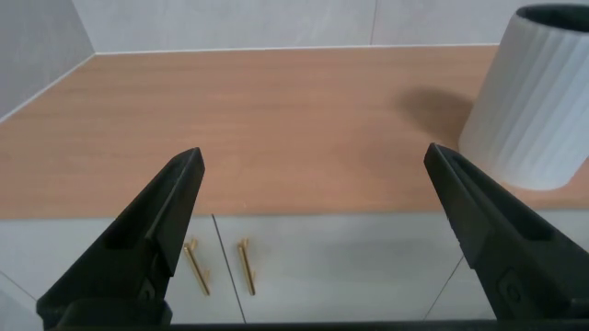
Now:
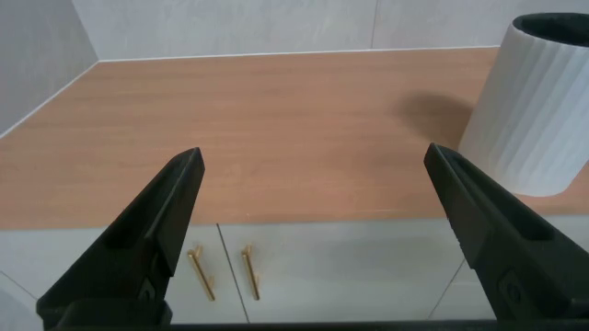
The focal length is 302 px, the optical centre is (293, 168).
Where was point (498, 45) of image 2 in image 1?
[497, 43]
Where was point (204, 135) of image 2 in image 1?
[202, 128]
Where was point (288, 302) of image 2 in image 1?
[285, 299]
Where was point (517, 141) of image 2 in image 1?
[519, 133]
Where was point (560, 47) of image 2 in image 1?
[565, 35]
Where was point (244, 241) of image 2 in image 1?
[240, 233]
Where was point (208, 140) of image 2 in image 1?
[206, 132]
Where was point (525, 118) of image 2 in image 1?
[527, 110]
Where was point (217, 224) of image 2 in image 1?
[212, 215]
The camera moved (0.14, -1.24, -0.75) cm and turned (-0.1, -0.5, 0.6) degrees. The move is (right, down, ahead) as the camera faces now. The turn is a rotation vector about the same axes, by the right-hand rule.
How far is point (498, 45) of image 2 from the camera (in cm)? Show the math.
Same point in image 1: (497, 43)
Lens distortion: small
Without the rotation = (497, 43) rotated by (0.1, 0.5, -0.6) degrees = (500, 39)
Shift in y = 39 - 45 = -6 px, too small to triangulate
Depth by eye ≈ 89.4 cm
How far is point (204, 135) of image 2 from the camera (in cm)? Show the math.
Same point in image 1: (202, 128)
Lens distortion: small
Without the rotation = (202, 128) rotated by (0.1, 0.5, -0.6) degrees = (204, 129)
Shift in y = 129 - 135 = -6 px, too small to triangulate
Depth by eye ≈ 55.2 cm
